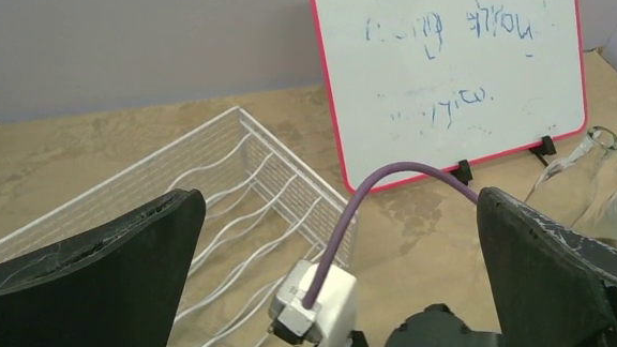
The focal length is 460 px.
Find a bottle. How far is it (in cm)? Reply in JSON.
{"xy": [563, 191], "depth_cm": 45.2}
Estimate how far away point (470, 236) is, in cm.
62.9
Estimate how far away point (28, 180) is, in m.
0.614
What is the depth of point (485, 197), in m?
0.140
